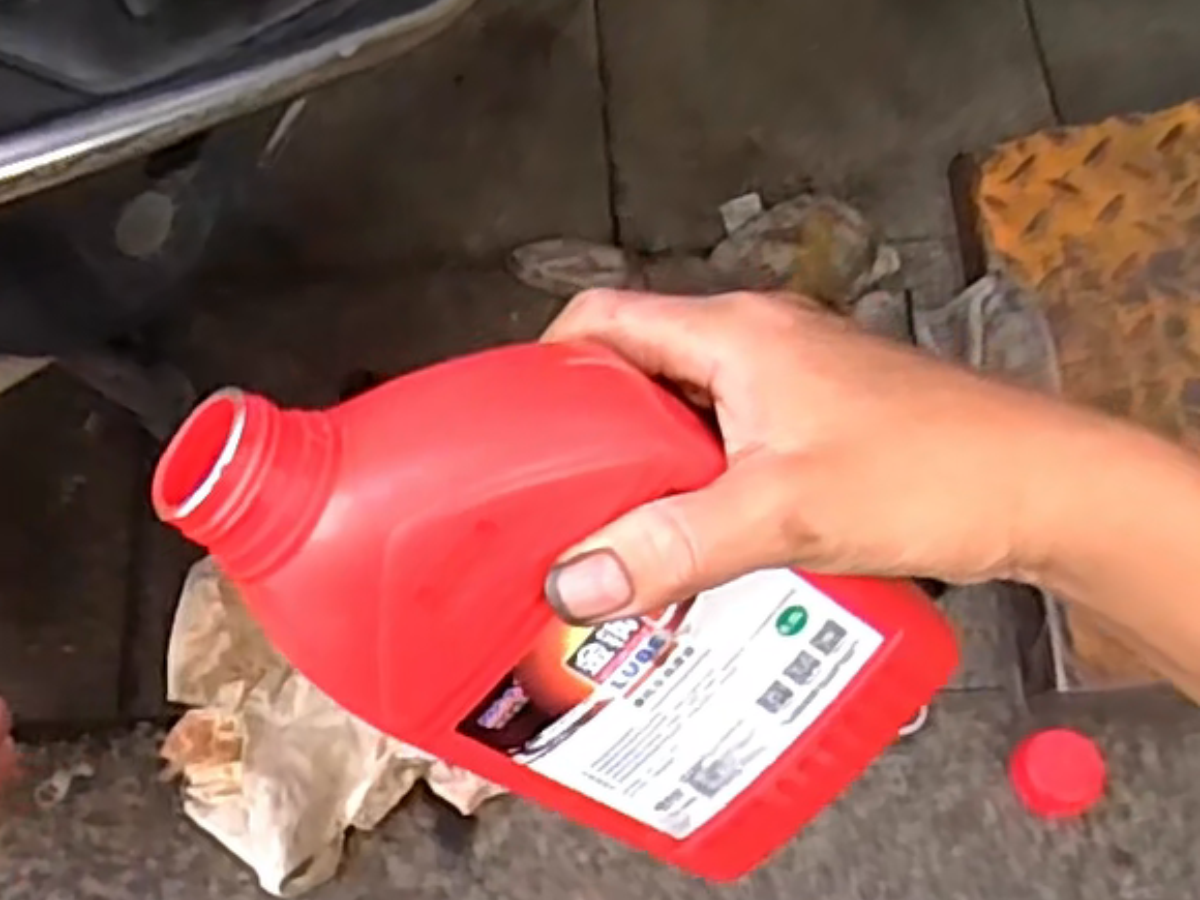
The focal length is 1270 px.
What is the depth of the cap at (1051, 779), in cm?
67.3
